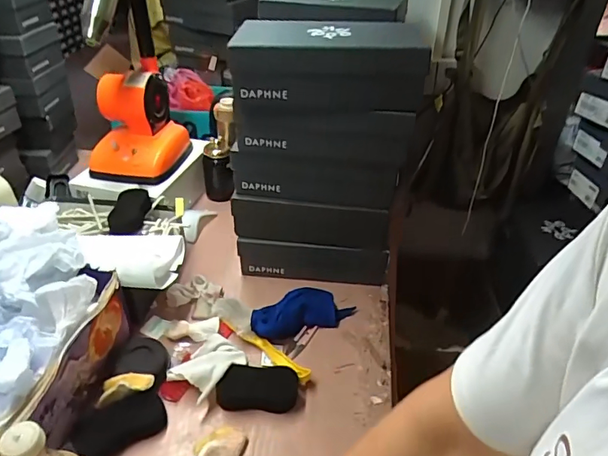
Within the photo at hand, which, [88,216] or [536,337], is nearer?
[536,337]

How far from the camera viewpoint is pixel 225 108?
1.106m

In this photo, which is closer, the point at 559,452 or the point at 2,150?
the point at 559,452

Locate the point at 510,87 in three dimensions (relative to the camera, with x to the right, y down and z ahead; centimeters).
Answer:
(52.9, -36.0, 118.9)

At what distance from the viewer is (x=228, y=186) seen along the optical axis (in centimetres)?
115.7

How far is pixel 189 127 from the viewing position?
1251 millimetres

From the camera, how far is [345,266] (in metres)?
0.927

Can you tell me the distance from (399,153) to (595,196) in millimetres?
583

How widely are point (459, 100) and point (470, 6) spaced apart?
235mm

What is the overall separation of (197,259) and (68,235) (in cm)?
30.8

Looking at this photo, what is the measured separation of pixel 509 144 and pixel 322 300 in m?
0.695

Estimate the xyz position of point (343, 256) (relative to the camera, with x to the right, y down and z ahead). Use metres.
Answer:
(0.077, 0.056, 0.912)

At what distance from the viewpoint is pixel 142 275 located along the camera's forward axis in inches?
30.22

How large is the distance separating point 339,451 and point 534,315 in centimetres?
45.8

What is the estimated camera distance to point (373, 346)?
817 mm

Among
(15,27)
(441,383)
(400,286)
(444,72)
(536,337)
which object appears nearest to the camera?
(536,337)

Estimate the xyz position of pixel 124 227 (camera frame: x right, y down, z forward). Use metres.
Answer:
(-0.352, -0.001, 0.907)

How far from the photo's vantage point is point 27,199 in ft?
3.496

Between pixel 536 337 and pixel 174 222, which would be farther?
pixel 174 222

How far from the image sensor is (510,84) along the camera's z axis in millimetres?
1185

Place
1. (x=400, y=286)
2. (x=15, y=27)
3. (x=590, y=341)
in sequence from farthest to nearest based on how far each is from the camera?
(x=400, y=286) → (x=15, y=27) → (x=590, y=341)

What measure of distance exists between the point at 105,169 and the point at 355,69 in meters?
0.616

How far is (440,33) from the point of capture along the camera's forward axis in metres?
1.270
